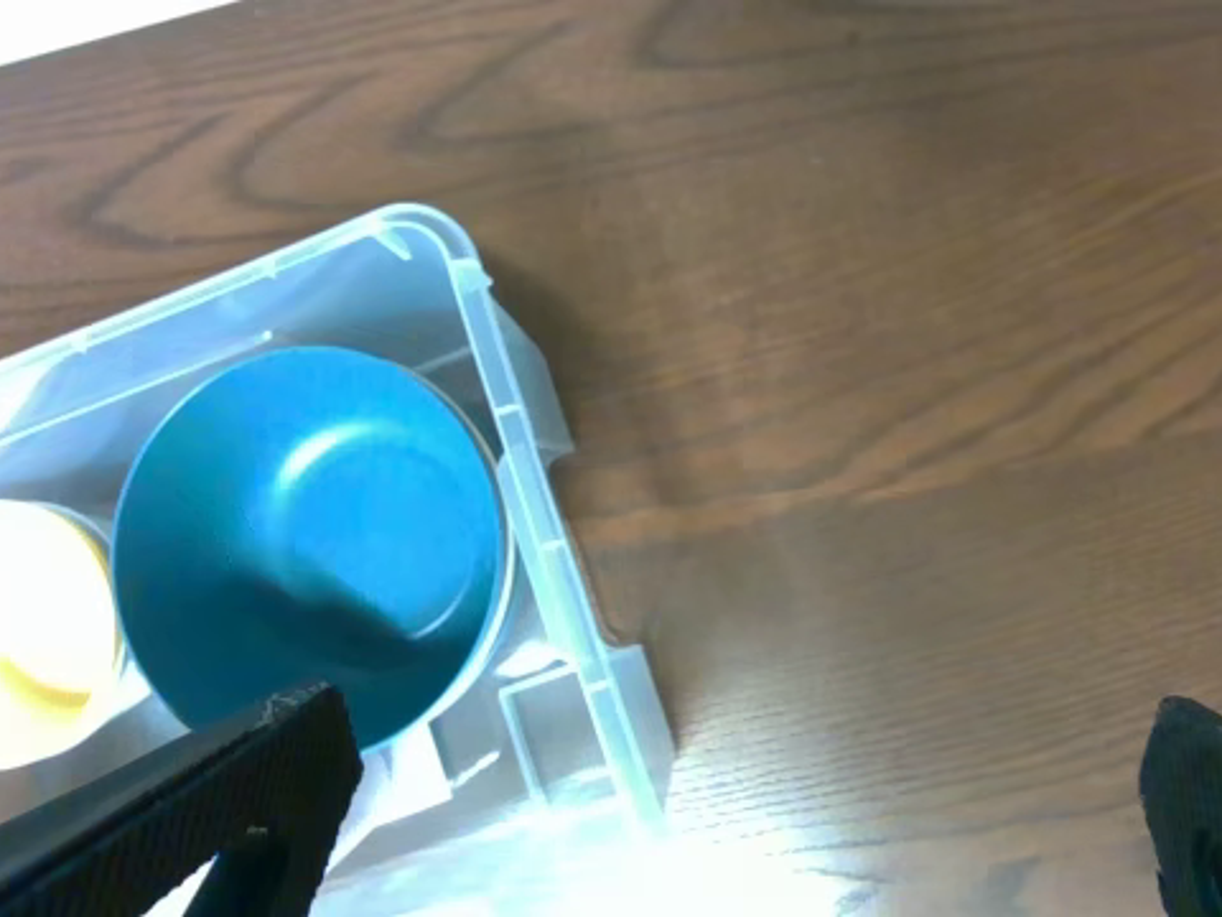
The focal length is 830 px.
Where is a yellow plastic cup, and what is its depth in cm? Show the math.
Pixel: (26, 650)
Edge pixels: (26, 503), (26, 762)
Span in the image = 762 - 503 = 259 px
Real span ~ 11.6 cm
Distance = focal length * real span / span in the image = 830 * 11.6 / 259 = 37.2 cm
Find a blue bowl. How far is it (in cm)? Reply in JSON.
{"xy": [311, 546], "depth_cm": 39.6}
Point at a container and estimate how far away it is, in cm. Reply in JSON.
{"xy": [543, 780], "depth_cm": 41.1}
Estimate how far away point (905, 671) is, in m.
0.401
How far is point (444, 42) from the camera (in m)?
0.451
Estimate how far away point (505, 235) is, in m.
0.439
